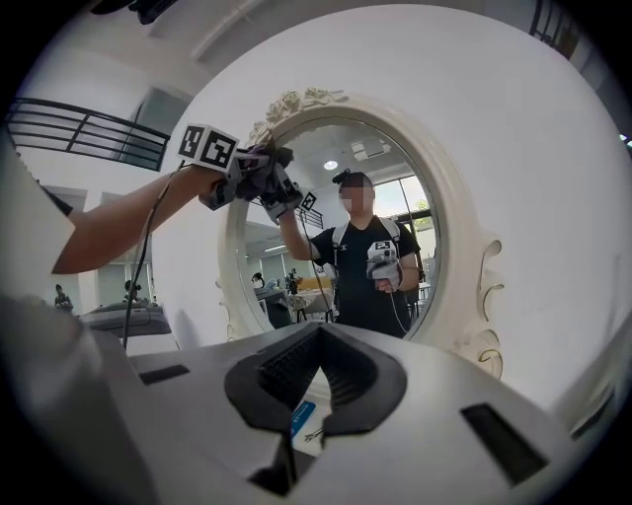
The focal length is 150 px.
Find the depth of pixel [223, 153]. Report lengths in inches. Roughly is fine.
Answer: 8 in
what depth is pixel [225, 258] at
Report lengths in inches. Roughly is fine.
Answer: 14 in
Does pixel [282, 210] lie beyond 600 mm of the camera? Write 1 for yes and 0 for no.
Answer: 0
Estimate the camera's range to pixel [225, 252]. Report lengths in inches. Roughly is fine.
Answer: 14 in
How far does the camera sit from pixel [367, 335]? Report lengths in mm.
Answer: 83 mm
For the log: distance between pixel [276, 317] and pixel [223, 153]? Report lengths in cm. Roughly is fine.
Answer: 115 cm
